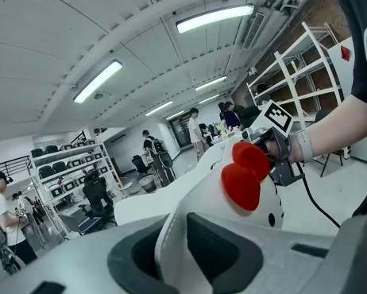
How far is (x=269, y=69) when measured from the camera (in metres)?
2.300

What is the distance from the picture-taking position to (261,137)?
0.200m

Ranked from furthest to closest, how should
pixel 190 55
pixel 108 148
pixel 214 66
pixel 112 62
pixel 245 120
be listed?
pixel 108 148
pixel 214 66
pixel 190 55
pixel 245 120
pixel 112 62

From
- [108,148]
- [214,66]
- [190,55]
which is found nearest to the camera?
[190,55]

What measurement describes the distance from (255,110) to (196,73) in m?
2.672

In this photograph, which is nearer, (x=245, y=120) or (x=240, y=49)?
(x=245, y=120)

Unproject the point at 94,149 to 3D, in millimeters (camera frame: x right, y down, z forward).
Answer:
(-2807, 56, 3239)

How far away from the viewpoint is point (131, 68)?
7.635ft

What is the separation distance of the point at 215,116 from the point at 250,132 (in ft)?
19.151

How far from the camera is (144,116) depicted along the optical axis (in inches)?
204.14

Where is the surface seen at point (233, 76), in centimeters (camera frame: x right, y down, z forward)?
(243.8, -341.8, 517.7)

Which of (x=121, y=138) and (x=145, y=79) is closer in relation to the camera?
(x=145, y=79)

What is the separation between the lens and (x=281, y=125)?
0.186 meters

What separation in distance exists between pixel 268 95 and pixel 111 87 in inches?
194.56

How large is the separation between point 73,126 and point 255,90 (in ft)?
19.489

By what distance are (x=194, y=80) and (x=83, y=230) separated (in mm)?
5348

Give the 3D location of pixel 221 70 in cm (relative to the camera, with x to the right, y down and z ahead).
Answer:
(148.0, -301.2, 420.4)

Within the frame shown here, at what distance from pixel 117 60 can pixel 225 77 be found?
3.728 meters

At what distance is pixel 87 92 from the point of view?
1767 millimetres

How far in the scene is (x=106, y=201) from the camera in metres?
2.024

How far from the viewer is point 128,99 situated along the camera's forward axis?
12.133 feet

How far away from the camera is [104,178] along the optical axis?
2.145 metres

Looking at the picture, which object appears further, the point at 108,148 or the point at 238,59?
the point at 108,148
